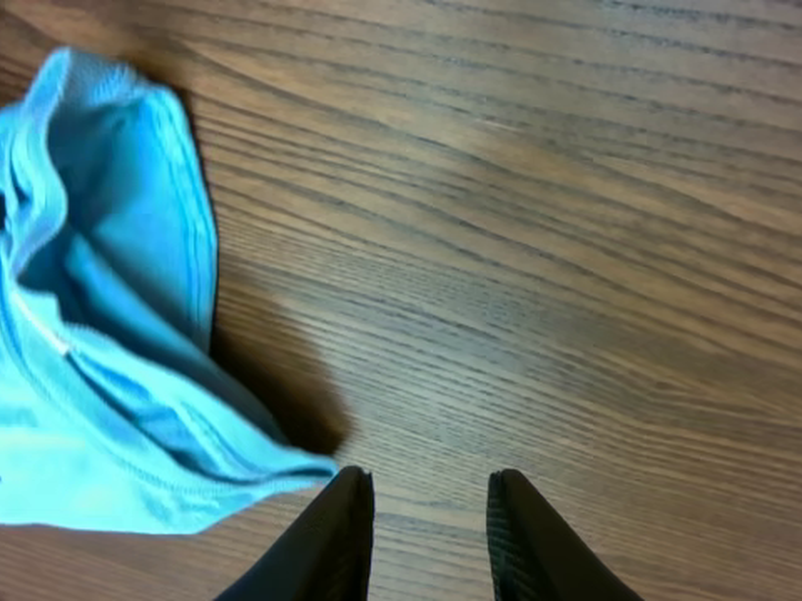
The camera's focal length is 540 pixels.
Q: How much more forward travel do the fingers need to be level with the garment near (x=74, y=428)?
A: 11.0 centimeters
Q: how far sideways is the garment from the tool tip
A: left: 15.0 centimeters
